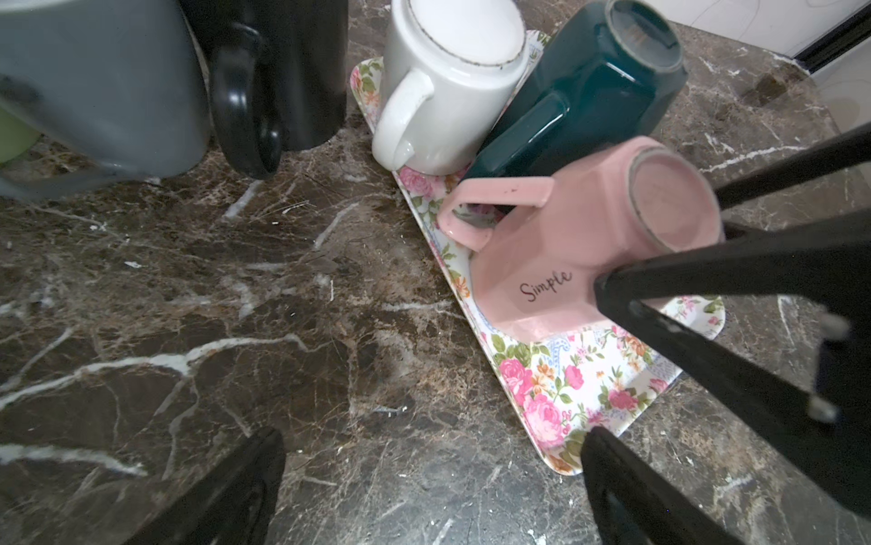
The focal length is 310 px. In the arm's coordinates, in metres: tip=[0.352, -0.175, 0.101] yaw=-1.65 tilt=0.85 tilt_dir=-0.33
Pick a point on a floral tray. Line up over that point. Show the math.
Floral tray: pixel (579, 381)
Where the gripper would land: (385, 422)
Gap right in the picture ≈ 0.134 m
Gap up in the picture ≈ 0.021 m
Picture right, in the arm's axes = (cos(yaw), sin(yaw)) = (cos(-1.65), sin(-1.65)) = (-0.079, -0.997)
Picture up, in the arm's axes = (-sin(yaw), cos(yaw)) = (0.997, -0.079)
Move = gap right · picture right + gap up · picture up = 0.134 · (-0.079, -0.997) + 0.021 · (0.997, -0.079) = (0.010, -0.135) m
Target = tip + move = (0.352, -0.175) + (0.010, -0.135) = (0.362, -0.310) m
Distance to move = √(0.010² + (-0.135)²) = 0.135 m
Lined up already (within 0.02 m)? 0.135 ≥ 0.02, so no
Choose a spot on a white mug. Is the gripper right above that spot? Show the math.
White mug: pixel (455, 53)
Where the gripper would land: (385, 422)
Gap right in the picture ≈ 0.014 m
Gap up in the picture ≈ 0.166 m
Picture right, in the arm's axes = (cos(yaw), sin(yaw)) = (cos(-1.65), sin(-1.65)) = (-0.079, -0.997)
Picture up, in the arm's axes = (-sin(yaw), cos(yaw)) = (0.997, -0.079)
Move = gap right · picture right + gap up · picture up = 0.014 · (-0.079, -0.997) + 0.166 · (0.997, -0.079) = (0.164, -0.027) m
Target = tip + move = (0.352, -0.175) + (0.164, -0.027) = (0.516, -0.202) m
Distance to move = √(0.164² + (-0.027)²) = 0.166 m
Lined up (within 0.02 m)? 0.166 ≥ 0.02, so no
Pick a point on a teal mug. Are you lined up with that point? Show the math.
Teal mug: pixel (600, 89)
Where the gripper would land: (385, 422)
Gap right in the picture ≈ 0.079 m
Gap up in the picture ≈ 0.141 m
Picture right, in the arm's axes = (cos(yaw), sin(yaw)) = (cos(-1.65), sin(-1.65)) = (-0.079, -0.997)
Picture up, in the arm's axes = (-sin(yaw), cos(yaw)) = (0.997, -0.079)
Move = gap right · picture right + gap up · picture up = 0.079 · (-0.079, -0.997) + 0.141 · (0.997, -0.079) = (0.134, -0.090) m
Target = tip + move = (0.352, -0.175) + (0.134, -0.090) = (0.486, -0.265) m
Distance to move = √(0.134² + (-0.090)²) = 0.161 m
Lined up (within 0.02 m)? 0.161 ≥ 0.02, so no
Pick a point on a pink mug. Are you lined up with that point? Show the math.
Pink mug: pixel (627, 205)
Where the gripper would land: (385, 422)
Gap right in the picture ≈ 0.069 m
Gap up in the picture ≈ 0.076 m
Picture right, in the arm's axes = (cos(yaw), sin(yaw)) = (cos(-1.65), sin(-1.65)) = (-0.079, -0.997)
Picture up, in the arm's axes = (-sin(yaw), cos(yaw)) = (0.997, -0.079)
Move = gap right · picture right + gap up · picture up = 0.069 · (-0.079, -0.997) + 0.076 · (0.997, -0.079) = (0.070, -0.075) m
Target = tip + move = (0.352, -0.175) + (0.070, -0.075) = (0.422, -0.250) m
Distance to move = √(0.070² + (-0.075)²) = 0.103 m
Lined up (within 0.02 m)? 0.103 ≥ 0.02, so no
